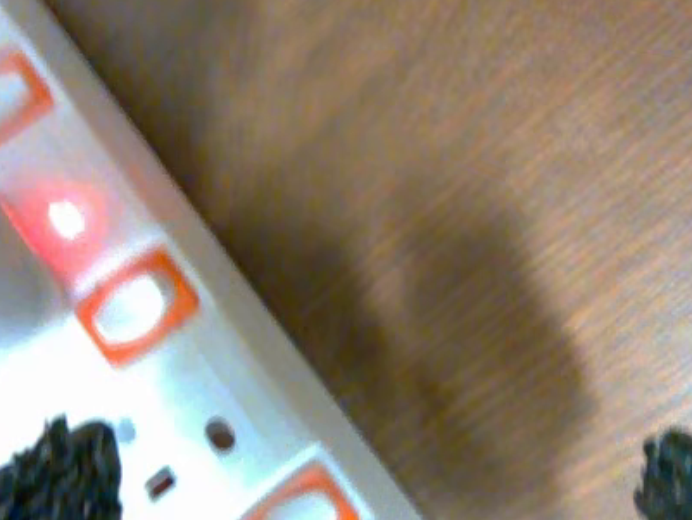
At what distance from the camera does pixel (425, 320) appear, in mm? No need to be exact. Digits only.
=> 122
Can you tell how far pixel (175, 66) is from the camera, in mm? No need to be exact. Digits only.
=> 138
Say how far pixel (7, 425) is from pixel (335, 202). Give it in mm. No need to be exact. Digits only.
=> 84
